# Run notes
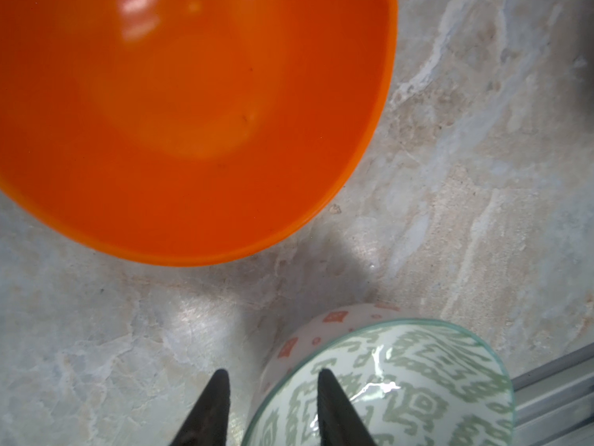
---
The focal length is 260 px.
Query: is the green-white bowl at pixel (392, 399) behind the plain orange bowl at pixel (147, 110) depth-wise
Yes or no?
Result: yes
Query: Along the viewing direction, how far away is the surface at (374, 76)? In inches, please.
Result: around 3.1 inches
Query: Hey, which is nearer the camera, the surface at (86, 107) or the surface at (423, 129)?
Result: the surface at (86, 107)
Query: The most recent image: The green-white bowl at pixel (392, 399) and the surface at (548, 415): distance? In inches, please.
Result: around 6.5 inches
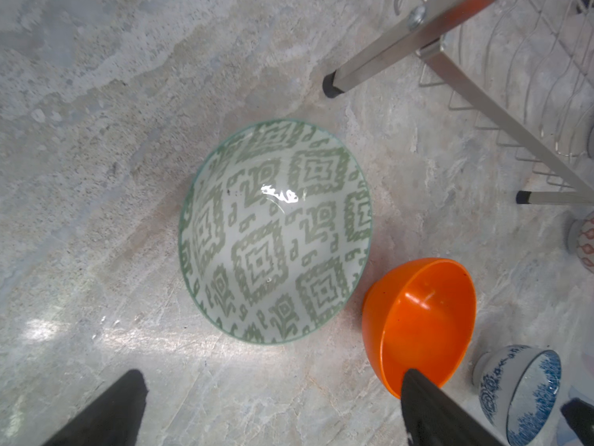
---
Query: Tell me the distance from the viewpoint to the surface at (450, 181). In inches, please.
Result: around 11.7 inches
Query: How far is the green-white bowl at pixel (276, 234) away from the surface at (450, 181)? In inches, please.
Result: around 8.2 inches
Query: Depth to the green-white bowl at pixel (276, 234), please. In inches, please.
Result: around 7.9 inches
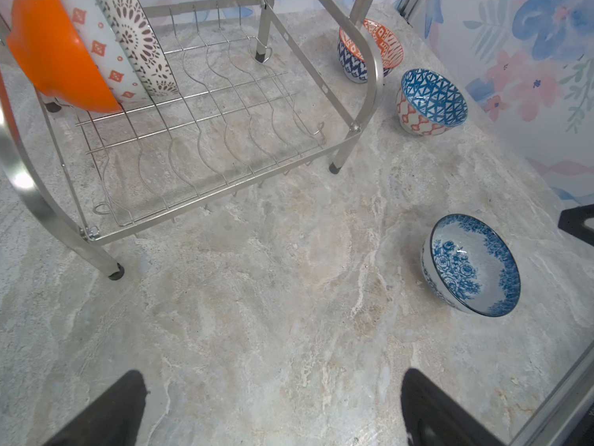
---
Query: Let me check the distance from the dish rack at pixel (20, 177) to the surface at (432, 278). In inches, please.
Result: around 14.8 inches
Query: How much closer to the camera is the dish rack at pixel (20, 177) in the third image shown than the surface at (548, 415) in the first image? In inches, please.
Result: 3.0 inches
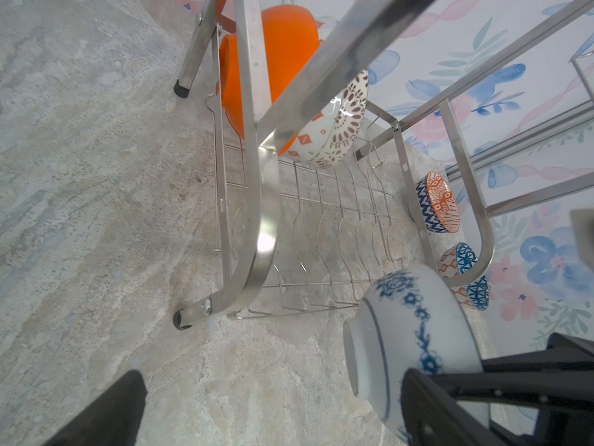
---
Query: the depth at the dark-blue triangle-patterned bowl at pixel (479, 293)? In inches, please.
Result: around 21.0 inches
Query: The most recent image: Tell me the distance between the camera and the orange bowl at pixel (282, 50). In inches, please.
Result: around 7.7 inches
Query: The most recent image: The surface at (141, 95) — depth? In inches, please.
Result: around 10.1 inches
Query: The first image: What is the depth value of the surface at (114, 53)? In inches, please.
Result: around 3.8 inches
